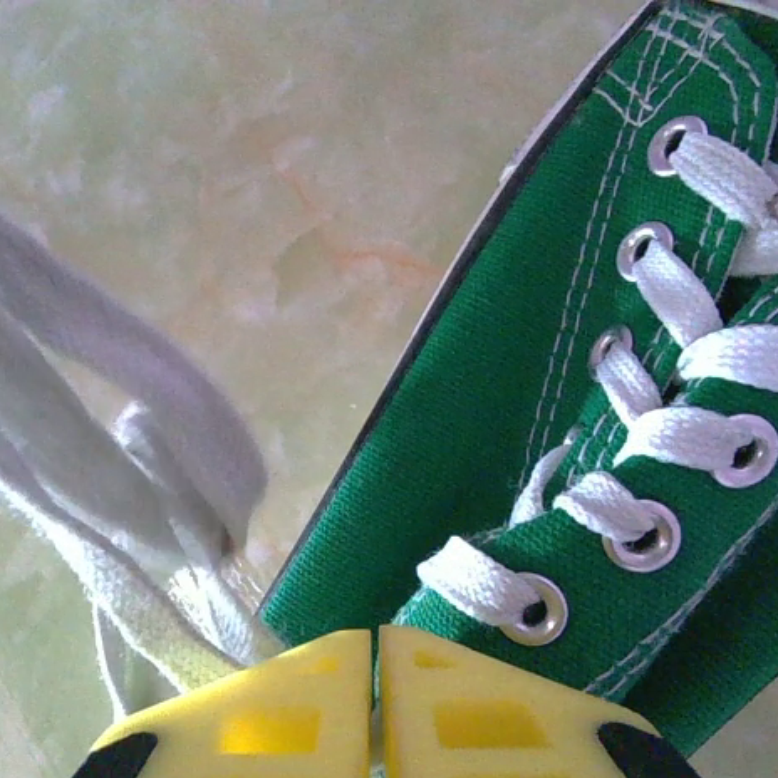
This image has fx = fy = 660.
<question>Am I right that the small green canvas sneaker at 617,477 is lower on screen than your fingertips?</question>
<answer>no</answer>
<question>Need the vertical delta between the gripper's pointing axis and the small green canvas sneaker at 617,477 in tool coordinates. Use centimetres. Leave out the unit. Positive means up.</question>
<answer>2.8</answer>
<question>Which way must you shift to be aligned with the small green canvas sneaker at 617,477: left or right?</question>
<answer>right</answer>
